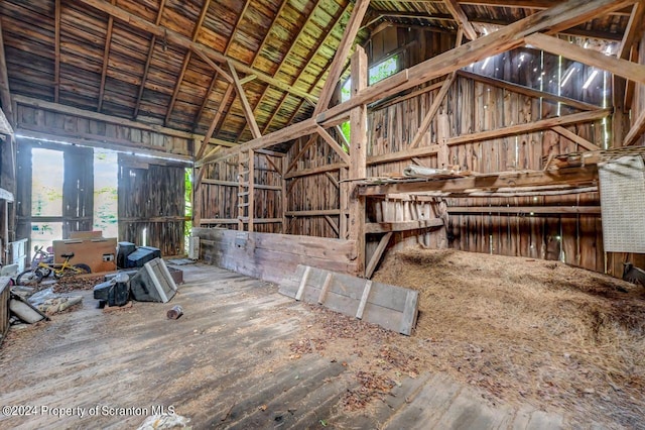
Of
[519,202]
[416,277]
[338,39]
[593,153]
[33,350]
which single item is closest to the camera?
[593,153]

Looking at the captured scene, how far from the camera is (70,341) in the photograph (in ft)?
8.98

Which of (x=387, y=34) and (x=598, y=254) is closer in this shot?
(x=598, y=254)

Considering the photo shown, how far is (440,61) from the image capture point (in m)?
3.23

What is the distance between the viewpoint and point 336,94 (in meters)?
8.72

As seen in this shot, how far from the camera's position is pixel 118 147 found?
714cm

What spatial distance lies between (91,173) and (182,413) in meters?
7.60

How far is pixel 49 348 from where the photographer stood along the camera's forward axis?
259cm

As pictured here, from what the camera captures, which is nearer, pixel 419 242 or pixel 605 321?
pixel 605 321

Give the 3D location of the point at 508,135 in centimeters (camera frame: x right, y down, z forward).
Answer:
(394, -168, 550)

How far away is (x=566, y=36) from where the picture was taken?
4.68m

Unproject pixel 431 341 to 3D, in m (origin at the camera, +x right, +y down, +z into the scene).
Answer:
(1.14, 1.31, 2.70)

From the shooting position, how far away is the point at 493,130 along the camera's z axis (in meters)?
5.61

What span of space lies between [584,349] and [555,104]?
4.73 meters

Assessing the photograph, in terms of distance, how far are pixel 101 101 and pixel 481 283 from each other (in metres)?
9.33

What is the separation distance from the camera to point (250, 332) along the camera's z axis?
297 centimetres

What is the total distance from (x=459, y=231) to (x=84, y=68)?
9720 millimetres

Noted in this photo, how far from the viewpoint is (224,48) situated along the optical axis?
257 inches

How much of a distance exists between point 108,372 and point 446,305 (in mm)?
3681

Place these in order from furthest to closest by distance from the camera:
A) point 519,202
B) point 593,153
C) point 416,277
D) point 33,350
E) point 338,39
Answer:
point 338,39
point 519,202
point 416,277
point 33,350
point 593,153

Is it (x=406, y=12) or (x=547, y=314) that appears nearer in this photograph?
(x=547, y=314)

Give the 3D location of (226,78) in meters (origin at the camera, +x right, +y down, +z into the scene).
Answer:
(-2.48, -3.52, 6.68)

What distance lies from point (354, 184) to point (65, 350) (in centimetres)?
382
